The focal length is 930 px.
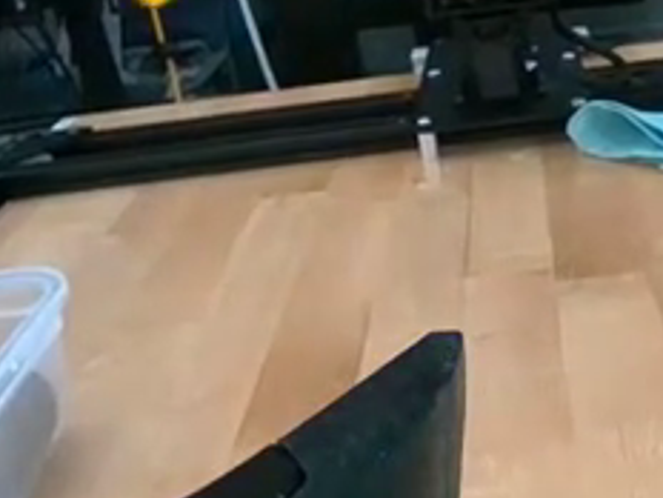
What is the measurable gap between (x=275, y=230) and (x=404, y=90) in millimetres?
197

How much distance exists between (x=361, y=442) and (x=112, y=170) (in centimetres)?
64.9

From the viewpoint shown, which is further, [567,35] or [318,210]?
[567,35]

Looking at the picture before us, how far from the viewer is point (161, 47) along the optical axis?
7.935 feet

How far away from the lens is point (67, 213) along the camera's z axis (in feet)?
2.216

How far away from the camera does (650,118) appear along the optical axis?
0.565 meters

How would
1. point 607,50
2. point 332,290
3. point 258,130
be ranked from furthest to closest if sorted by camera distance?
1. point 258,130
2. point 607,50
3. point 332,290

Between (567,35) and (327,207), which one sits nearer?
(327,207)

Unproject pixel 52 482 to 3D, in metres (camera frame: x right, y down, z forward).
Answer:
(-0.109, 0.094, 0.413)

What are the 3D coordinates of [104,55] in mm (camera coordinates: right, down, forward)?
(-503, -445, 2265)

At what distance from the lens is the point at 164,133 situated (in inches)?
28.86

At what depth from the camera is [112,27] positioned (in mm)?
2321

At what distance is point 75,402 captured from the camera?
0.462 m

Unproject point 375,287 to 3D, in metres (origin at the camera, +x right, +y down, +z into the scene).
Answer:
(0.025, 0.020, 0.495)

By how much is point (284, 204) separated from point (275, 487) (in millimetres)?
549

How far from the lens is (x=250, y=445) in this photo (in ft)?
1.318

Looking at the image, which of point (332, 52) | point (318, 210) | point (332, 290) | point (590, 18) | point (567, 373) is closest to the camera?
point (567, 373)

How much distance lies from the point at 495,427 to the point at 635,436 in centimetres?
5.7

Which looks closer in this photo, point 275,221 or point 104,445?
point 104,445

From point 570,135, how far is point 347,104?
17.9cm

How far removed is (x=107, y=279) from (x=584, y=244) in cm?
27.3

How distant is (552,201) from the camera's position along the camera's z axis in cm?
53.9

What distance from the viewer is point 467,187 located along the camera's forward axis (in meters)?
0.581
